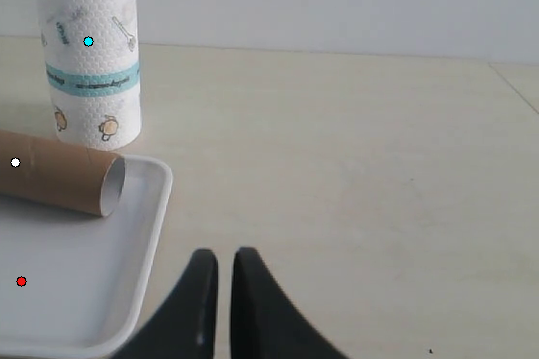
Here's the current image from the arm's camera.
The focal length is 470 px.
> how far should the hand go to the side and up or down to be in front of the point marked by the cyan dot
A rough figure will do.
Left 0.11 meters / up 0.02 meters
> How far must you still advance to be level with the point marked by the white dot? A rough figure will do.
0.23 meters
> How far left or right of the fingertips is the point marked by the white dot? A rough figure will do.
Left 0.16 meters
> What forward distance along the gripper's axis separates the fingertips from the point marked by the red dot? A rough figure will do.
0.17 meters
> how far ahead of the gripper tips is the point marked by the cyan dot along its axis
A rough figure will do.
0.30 meters
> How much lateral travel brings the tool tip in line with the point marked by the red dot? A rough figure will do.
Left 0.14 meters
